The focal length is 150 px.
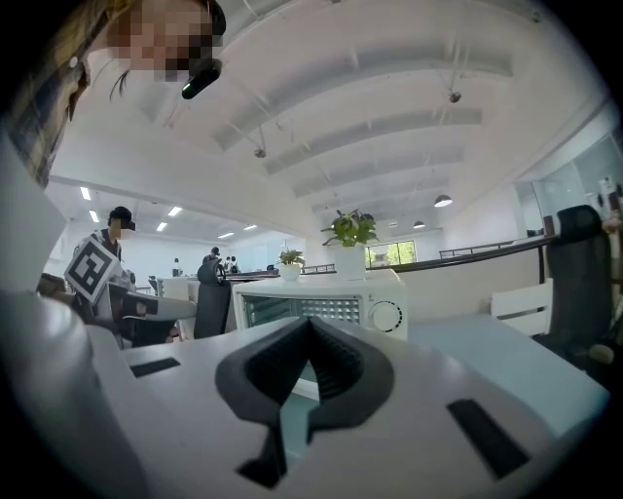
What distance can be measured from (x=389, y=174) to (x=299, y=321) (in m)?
4.472

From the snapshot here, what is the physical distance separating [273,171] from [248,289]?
156.26 inches

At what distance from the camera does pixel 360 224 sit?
28.0 cm

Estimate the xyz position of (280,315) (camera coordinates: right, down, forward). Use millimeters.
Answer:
(-118, 245, 500)

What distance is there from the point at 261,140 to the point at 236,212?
1.522 meters

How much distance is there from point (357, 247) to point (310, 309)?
1.208 ft

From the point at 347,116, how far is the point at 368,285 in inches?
126.80

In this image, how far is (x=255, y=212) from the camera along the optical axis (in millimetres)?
3357

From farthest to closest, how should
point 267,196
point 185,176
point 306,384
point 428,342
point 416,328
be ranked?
point 267,196
point 185,176
point 416,328
point 428,342
point 306,384

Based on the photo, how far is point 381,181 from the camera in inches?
148.09

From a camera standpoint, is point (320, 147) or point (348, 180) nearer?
point (320, 147)

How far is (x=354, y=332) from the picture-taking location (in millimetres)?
81

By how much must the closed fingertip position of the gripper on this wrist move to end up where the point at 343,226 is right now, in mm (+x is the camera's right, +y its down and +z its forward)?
(67, -96, 186)

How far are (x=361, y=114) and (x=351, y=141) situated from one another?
0.679 m

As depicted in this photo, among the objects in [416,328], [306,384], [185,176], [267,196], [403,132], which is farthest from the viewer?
[267,196]

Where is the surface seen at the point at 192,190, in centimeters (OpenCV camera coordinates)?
(-209.0, -99.1, 201.6)

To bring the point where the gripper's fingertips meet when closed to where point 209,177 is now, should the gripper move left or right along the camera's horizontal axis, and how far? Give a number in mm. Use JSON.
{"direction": "left", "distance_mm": 1979}

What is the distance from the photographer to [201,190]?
2185 mm

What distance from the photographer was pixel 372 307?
8.71 inches

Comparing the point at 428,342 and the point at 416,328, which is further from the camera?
the point at 416,328

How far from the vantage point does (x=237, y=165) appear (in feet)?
9.429

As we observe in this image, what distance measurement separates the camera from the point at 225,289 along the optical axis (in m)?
0.748

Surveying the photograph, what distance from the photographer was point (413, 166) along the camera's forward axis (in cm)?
309.6

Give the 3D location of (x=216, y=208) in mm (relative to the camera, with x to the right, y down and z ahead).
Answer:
(-1838, -758, 2446)

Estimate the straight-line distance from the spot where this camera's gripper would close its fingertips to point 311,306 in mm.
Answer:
471

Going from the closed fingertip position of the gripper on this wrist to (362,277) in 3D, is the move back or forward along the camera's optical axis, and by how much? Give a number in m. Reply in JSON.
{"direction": "forward", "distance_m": 0.176}

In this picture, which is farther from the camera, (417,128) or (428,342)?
(417,128)
